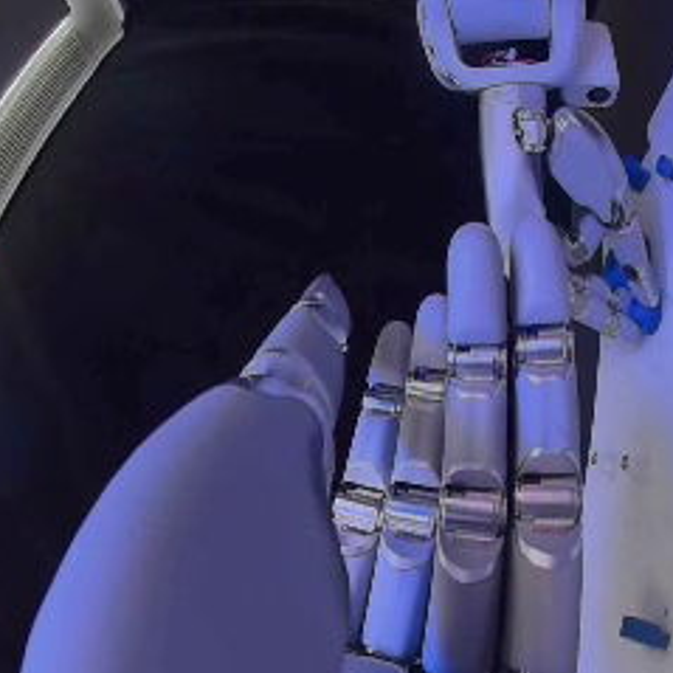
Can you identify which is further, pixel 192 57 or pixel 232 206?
pixel 192 57

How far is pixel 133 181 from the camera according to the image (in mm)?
826

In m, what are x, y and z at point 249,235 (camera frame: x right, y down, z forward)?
(-0.161, -0.157, 0.715)

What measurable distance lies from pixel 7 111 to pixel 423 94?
3.996 feet

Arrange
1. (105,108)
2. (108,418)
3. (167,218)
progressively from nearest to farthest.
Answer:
(108,418) → (167,218) → (105,108)

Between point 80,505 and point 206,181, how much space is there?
0.583m

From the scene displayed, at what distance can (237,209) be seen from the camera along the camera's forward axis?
2.434 ft

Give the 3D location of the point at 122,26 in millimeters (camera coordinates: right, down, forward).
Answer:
(-768, -998, 1187)

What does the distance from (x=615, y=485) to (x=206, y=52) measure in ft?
3.937

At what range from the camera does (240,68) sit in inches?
36.25

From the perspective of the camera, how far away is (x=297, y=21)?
3.192ft

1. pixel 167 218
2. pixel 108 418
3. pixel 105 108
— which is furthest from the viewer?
pixel 105 108

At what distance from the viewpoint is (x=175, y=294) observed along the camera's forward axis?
0.688 meters

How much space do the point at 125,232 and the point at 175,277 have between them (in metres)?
0.196

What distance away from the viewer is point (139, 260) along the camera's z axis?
73.1 centimetres

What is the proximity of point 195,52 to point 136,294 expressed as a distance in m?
0.681

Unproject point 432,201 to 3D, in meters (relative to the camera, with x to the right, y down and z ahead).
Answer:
(0.178, -0.203, 0.703)

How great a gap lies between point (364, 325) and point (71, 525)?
23.37 inches

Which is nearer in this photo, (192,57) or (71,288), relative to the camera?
(71,288)

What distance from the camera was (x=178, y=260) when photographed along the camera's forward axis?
0.716 meters

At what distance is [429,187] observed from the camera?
714mm

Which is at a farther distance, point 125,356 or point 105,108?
point 105,108

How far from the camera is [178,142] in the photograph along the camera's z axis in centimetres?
84.8
